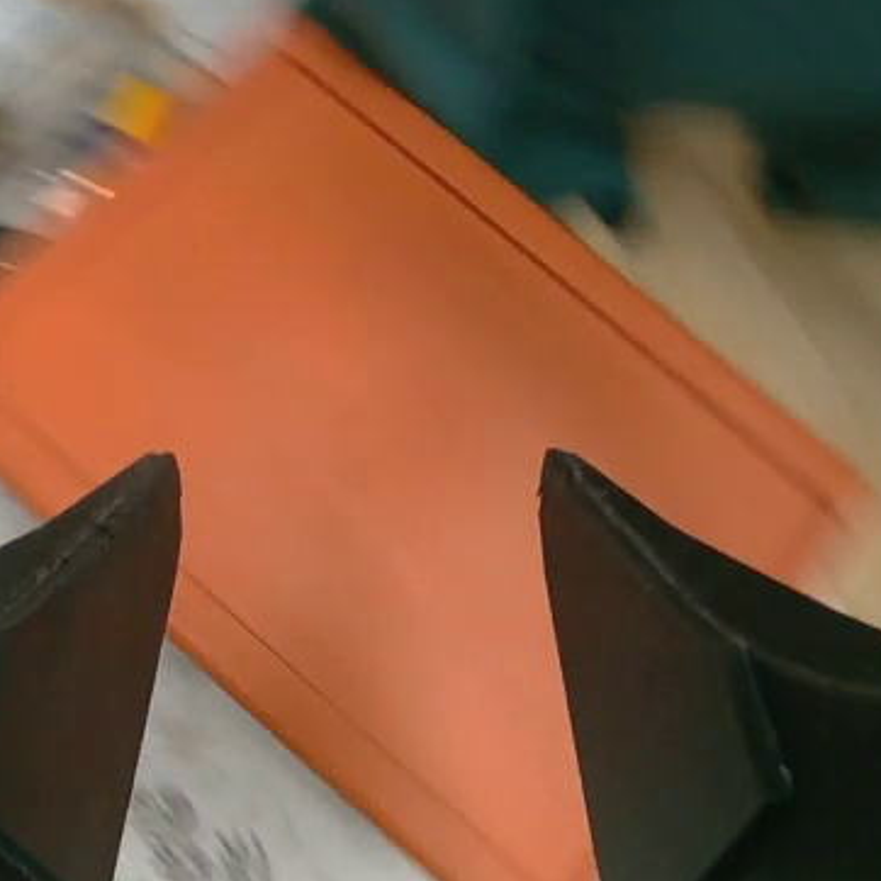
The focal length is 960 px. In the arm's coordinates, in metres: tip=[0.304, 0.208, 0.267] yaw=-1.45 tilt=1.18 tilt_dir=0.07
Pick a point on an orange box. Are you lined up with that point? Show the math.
Orange box: pixel (322, 310)
Going straight down, the gripper lands at: (317, 549)
Error right in the image ≈ 0.000 m
Error up in the image ≈ 0.066 m
Image right, in the arm's axes = (cos(yaw), sin(yaw)) = (cos(-1.45), sin(-1.45)) = (0.121, -0.993)
Image up, in the arm's axes = (-sin(yaw), cos(yaw)) = (0.993, 0.121)
Move = error right × image right + error up × image up = 0.000 × (0.121, -0.993) + 0.066 × (0.993, 0.121) = (0.066, 0.008) m
Target = tip + move = (0.304, 0.208) + (0.066, 0.008) = (0.370, 0.216) m
Length of the move = √(0.066² + 0.008²) = 0.066 m
Lined up (within 0.02 m)? 0.066 ≥ 0.02, so no
